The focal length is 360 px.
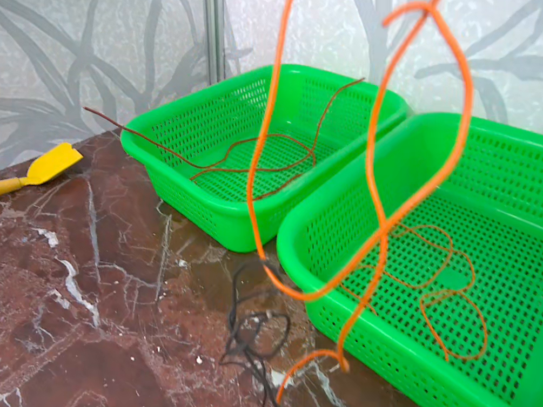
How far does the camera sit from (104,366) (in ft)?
1.07

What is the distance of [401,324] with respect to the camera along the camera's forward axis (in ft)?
1.25

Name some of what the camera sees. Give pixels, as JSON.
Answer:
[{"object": "orange cable", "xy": [370, 159]}]

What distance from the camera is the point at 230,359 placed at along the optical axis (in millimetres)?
342

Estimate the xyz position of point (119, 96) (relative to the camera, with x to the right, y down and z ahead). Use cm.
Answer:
(-32.0, -20.7, 73.3)

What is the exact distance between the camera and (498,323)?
1.285ft

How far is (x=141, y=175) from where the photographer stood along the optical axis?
0.57 metres

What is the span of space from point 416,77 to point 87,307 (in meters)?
0.54

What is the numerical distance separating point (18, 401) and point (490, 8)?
0.65m

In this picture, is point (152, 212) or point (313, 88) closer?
point (152, 212)

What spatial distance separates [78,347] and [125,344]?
4.7 centimetres

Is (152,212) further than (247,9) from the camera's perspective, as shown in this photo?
No

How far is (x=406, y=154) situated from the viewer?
1.676 ft

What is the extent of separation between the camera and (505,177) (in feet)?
1.69

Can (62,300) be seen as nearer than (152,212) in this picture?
Yes

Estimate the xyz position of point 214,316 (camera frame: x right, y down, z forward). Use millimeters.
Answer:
(-63, 113, 379)

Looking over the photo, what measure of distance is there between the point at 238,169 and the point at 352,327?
0.33 meters

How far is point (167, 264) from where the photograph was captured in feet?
1.40
